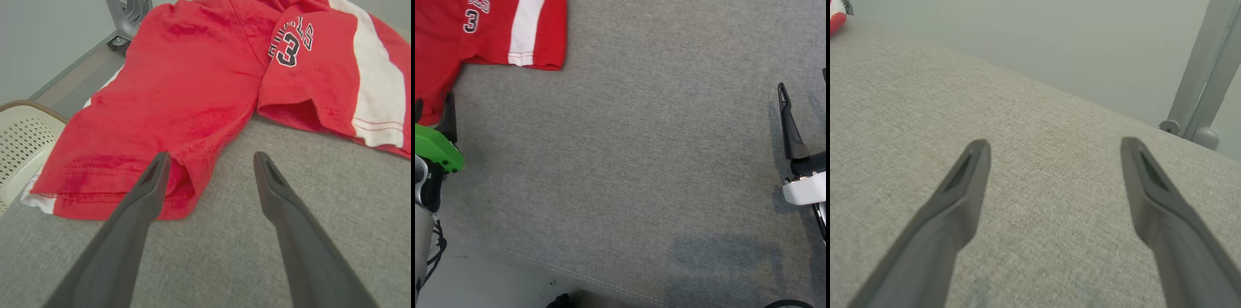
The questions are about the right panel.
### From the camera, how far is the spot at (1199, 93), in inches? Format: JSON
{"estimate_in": 20.7}

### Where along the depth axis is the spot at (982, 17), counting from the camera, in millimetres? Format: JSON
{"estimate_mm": 692}

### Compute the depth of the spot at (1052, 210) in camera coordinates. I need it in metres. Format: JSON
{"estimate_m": 0.178}

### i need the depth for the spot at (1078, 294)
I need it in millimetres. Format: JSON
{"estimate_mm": 142}

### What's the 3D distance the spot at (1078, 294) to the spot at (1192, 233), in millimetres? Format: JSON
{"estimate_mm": 83}

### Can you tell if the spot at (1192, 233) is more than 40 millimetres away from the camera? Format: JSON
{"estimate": true}

